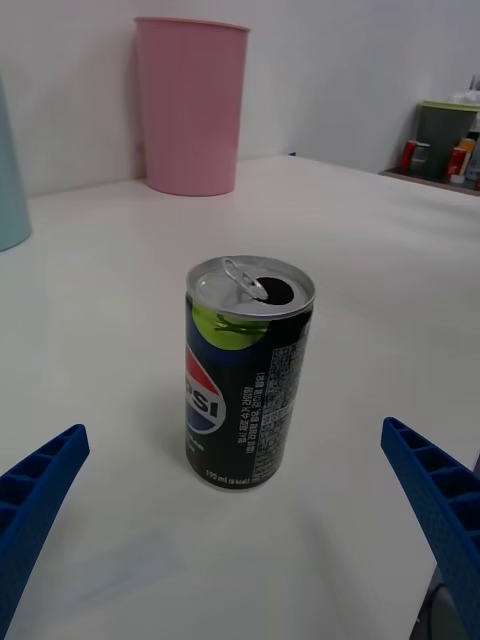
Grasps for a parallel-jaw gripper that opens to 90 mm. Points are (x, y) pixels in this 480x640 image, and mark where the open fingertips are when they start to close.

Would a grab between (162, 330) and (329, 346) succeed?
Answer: Yes

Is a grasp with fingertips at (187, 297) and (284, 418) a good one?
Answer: Yes

